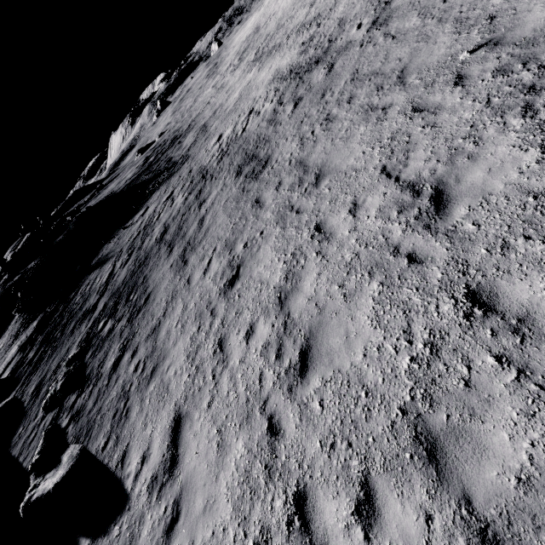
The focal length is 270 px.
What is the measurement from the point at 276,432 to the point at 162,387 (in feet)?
14.8

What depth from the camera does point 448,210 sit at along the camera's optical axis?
5.18 meters

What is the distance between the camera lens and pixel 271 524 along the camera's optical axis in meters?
4.28

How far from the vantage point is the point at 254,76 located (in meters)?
24.8

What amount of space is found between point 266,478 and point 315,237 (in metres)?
5.33

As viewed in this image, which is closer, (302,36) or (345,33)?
(345,33)

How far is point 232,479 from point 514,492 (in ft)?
14.1

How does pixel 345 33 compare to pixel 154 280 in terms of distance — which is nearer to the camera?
pixel 154 280

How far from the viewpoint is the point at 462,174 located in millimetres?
5391

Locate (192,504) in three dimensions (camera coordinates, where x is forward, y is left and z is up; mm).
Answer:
(5402, 1595, -4600)

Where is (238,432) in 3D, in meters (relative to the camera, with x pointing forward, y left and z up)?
(5.60, 0.71, -3.28)

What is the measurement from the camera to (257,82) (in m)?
22.4

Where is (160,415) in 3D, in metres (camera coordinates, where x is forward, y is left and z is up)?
(7.47, 3.07, -3.91)

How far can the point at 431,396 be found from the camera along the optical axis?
12.6 ft

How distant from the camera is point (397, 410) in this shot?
4000 mm

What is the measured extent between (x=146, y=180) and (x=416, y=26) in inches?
1002

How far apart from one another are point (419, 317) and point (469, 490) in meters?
2.23

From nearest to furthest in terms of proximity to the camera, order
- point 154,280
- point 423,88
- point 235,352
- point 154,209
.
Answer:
point 235,352
point 423,88
point 154,280
point 154,209

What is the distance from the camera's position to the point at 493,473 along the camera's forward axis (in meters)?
3.09

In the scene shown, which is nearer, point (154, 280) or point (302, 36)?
point (154, 280)

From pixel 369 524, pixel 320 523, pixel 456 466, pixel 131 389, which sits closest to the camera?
pixel 456 466

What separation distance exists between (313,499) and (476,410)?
8.69 feet

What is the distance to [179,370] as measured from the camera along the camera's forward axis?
8.01m
